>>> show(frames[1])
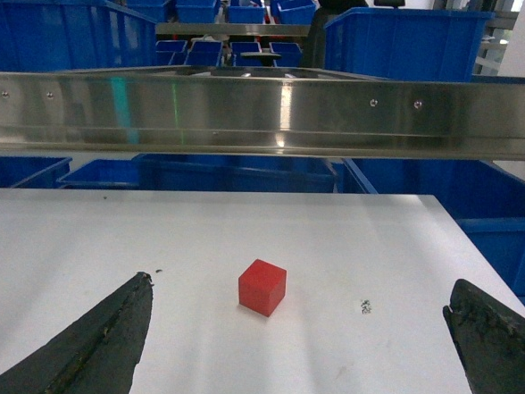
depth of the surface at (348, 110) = 0.465 metres
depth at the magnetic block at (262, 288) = 0.328 metres
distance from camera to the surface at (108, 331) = 0.076 metres
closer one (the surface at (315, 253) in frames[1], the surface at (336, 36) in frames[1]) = the surface at (315, 253) in frames[1]
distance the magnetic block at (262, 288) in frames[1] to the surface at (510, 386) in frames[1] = 0.262 metres
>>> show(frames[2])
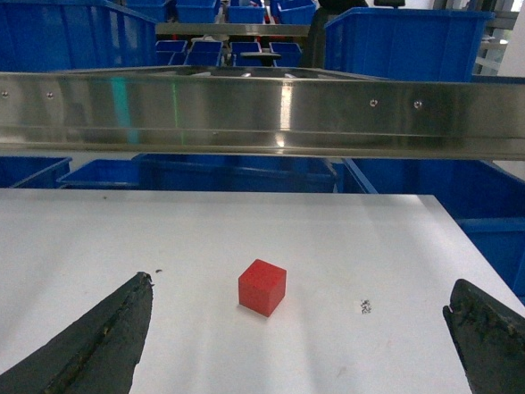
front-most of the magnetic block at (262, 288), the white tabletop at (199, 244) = the magnetic block
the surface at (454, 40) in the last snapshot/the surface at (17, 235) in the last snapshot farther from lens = the surface at (454, 40) in the last snapshot
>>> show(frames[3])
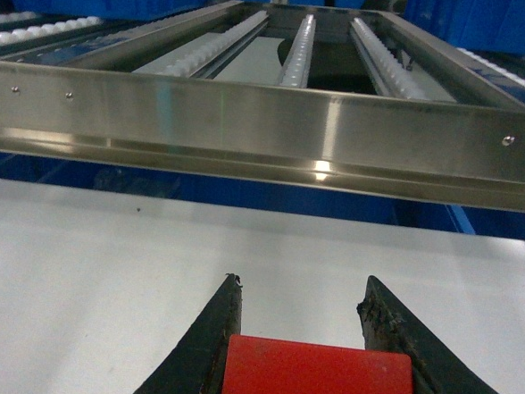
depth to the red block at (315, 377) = 0.063 metres
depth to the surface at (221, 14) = 0.926 metres
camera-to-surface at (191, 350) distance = 0.066 metres
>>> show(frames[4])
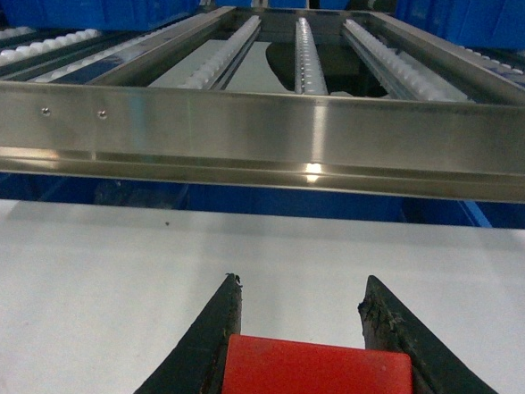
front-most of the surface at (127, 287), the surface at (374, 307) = the surface at (374, 307)
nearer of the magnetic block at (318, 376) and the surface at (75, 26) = the magnetic block at (318, 376)
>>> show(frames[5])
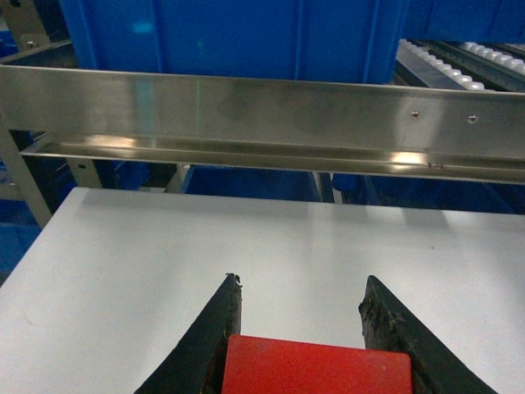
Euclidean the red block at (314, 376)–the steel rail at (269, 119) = 0.327 metres
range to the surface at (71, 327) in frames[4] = 0.343 metres
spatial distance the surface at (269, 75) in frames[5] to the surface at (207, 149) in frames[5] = 0.109 metres
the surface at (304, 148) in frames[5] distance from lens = 0.401 metres
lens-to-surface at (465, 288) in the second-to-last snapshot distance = 0.382 metres
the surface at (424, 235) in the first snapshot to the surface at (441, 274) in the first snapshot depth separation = 0.071 metres
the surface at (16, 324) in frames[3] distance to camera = 0.335 metres
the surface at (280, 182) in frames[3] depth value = 0.343 metres
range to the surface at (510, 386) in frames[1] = 0.075 metres
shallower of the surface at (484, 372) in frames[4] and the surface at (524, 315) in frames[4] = the surface at (484, 372) in frames[4]
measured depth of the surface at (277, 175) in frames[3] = 0.374 metres
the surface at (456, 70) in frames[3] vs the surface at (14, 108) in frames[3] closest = the surface at (14, 108) in frames[3]
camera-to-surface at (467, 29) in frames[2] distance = 0.863 metres
